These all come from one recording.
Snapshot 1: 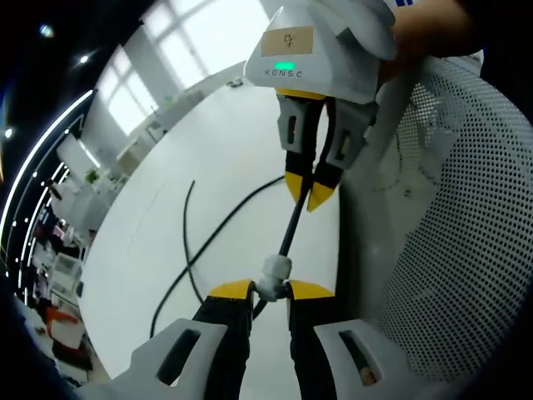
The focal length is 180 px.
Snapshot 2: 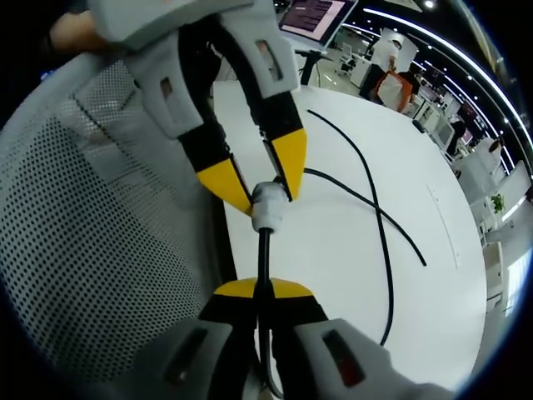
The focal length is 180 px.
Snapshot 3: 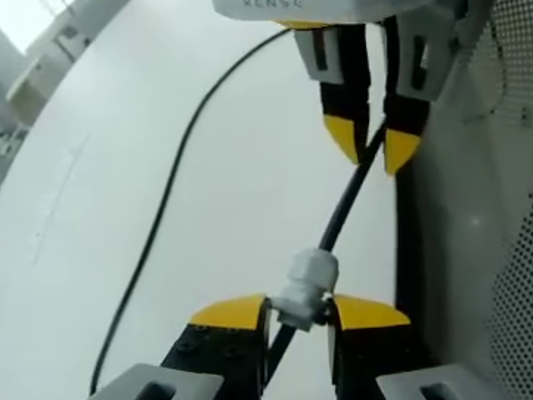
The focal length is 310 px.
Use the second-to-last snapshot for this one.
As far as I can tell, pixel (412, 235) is 0.26 meters from the camera.
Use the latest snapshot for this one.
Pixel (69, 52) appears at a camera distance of 2.60 meters.
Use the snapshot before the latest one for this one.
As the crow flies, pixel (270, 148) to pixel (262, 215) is 0.04 meters.
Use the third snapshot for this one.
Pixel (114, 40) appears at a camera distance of 0.90 meters.
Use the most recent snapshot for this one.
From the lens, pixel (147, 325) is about 0.28 meters away.
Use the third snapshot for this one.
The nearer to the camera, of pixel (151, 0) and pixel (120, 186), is pixel (120, 186).
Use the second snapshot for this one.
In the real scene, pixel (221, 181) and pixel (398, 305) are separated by 0.32 meters, point to point.
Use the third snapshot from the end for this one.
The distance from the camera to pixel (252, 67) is 0.06 meters.
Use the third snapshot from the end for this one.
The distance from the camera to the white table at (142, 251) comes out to 0.37 meters.
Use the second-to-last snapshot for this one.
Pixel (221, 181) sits 0.10 meters from the camera.
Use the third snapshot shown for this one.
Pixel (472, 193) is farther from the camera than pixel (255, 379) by 0.14 meters.
